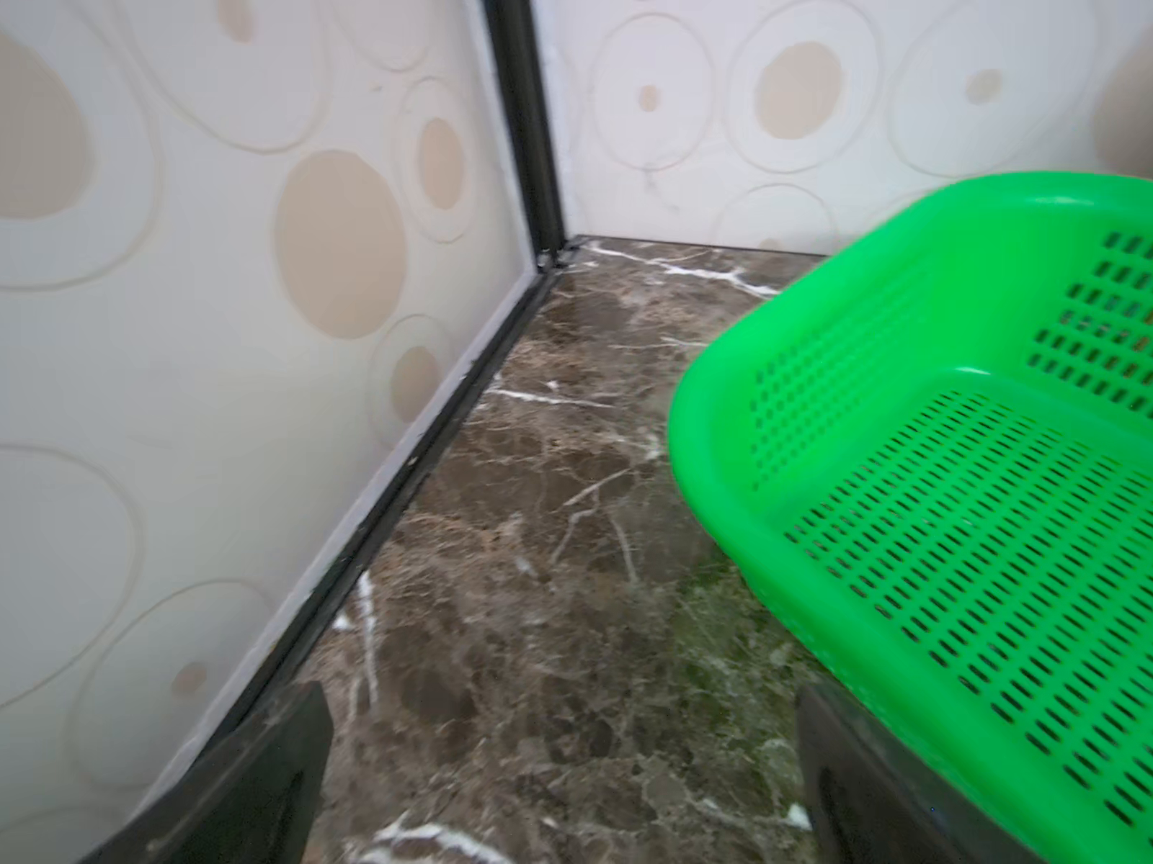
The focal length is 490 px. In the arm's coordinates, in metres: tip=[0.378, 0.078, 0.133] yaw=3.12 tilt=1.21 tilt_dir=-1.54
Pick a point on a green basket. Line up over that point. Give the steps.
Green basket: pixel (964, 433)
Spot straight below the gripper: (604, 804)
Offset right in the picture ≈ 0.204 m
Offset up in the picture ≈ 0.146 m
Picture right, in the arm's axes = (cos(yaw), sin(yaw)) = (cos(3.12), sin(3.12)) = (-1.000, 0.022)
Picture up, in the arm's axes = (-sin(yaw), cos(yaw)) = (-0.022, -1.000)
Move = offset right × picture right + offset up × picture up = 0.204 × (-1.000, 0.022) + 0.146 × (-0.022, -1.000) = (-0.207, -0.142) m
Target = tip + move = (0.378, 0.078) + (-0.207, -0.142) = (0.171, -0.064) m
Distance to move = √((-0.207)² + (-0.142)²) = 0.251 m
Lined up to begin with (within 0.02 m)? 0.251 ≥ 0.02, so no
